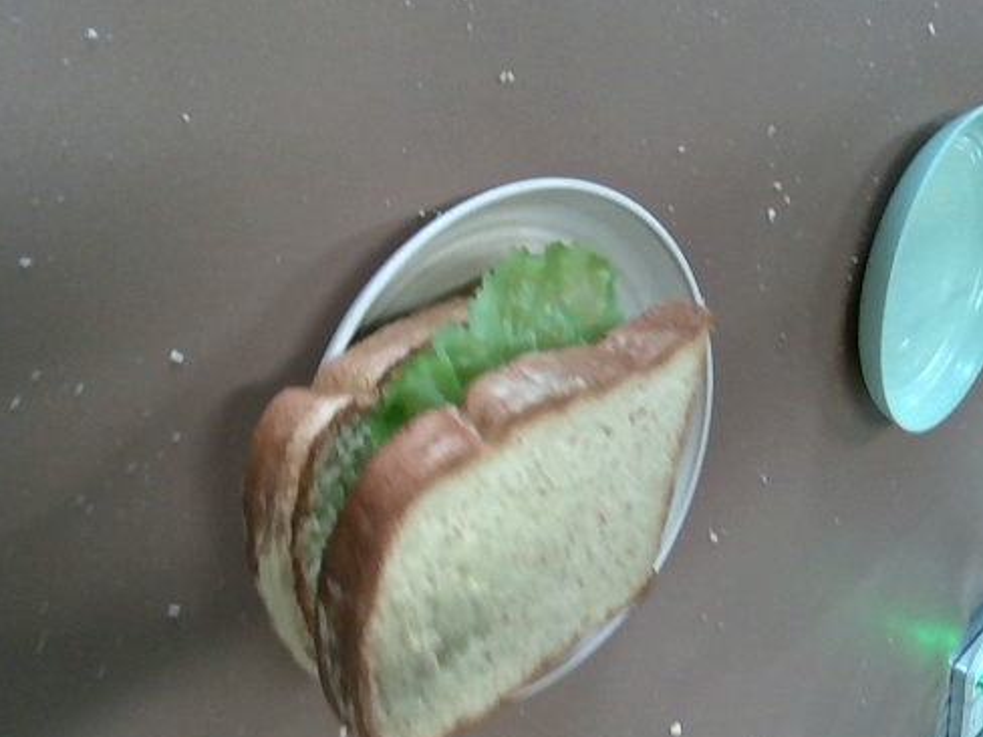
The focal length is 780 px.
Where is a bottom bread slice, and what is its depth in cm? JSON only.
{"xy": [496, 532], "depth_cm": 19.9}
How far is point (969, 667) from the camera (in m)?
0.86
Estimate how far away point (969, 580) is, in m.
0.81
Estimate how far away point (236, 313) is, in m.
0.23
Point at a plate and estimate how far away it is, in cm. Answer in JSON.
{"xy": [945, 260], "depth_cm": 51.4}
